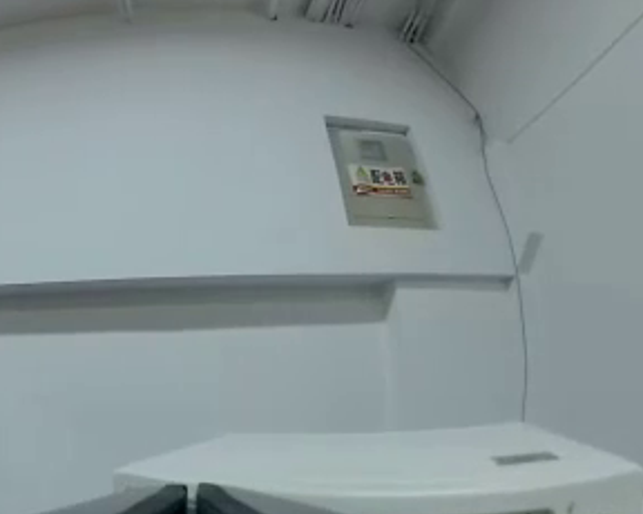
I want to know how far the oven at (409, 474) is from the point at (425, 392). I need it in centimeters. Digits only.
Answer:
120.1
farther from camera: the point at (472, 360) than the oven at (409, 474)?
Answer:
Yep.
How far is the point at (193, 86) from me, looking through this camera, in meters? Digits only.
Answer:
1.422
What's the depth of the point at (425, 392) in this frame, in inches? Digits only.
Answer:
52.5
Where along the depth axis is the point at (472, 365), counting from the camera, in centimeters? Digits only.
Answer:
145.1
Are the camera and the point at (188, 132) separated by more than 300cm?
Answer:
Nope.
